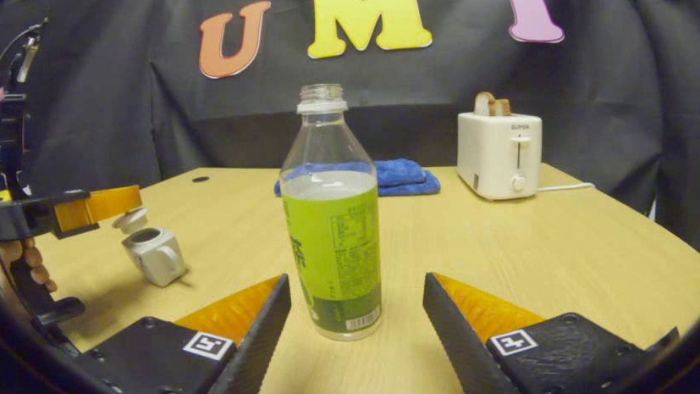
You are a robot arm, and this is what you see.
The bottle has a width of 2.2 in.
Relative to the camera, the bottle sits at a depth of 6.0 in.
